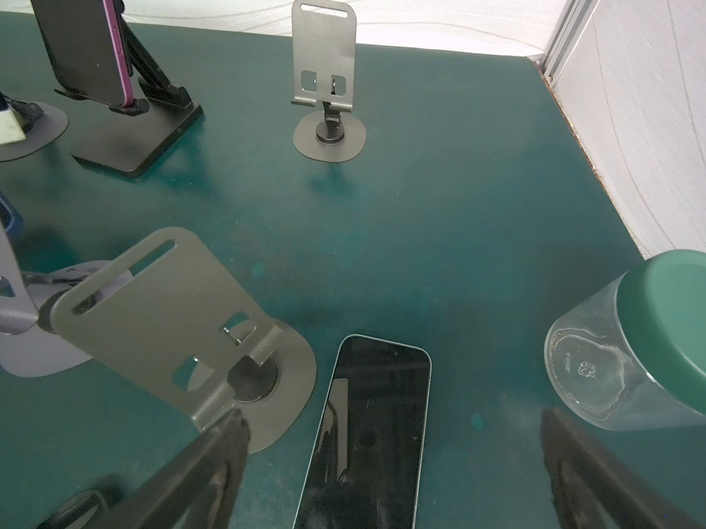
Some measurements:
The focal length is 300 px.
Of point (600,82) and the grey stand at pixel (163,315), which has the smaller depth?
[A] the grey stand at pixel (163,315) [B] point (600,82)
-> A
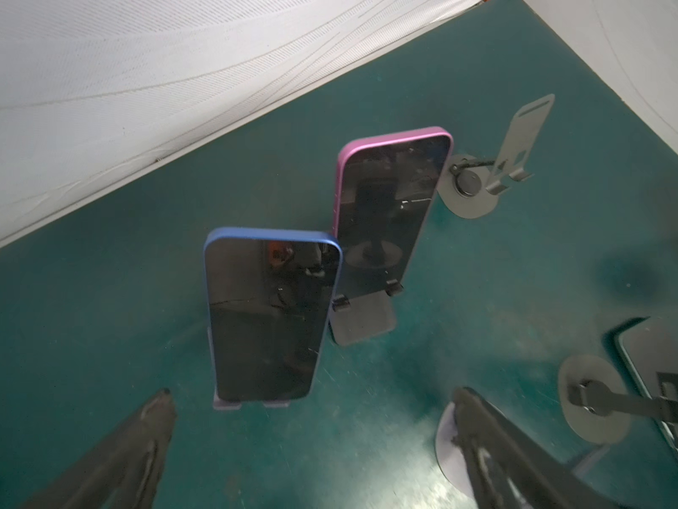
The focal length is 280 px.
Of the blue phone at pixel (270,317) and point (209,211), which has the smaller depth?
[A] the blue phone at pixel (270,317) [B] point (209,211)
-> A
